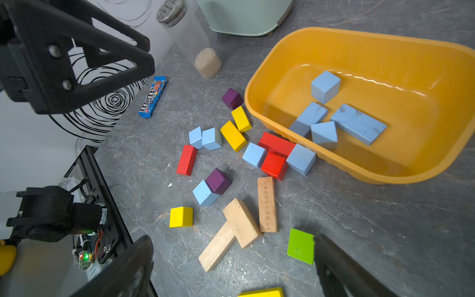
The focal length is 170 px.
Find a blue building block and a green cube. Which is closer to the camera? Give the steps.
Blue building block: pixel (365, 128), depth ≈ 22.5 cm
Green cube: pixel (300, 250), depth ≈ 20.0 cm
Depths: 20.0 < 22.5
Answer: green cube
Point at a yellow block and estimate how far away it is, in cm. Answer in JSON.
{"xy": [230, 132], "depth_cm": 32.8}
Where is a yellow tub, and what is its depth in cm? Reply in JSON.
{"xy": [408, 79], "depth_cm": 22.3}
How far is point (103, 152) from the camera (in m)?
0.542
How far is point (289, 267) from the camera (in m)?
0.224
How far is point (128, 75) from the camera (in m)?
0.143
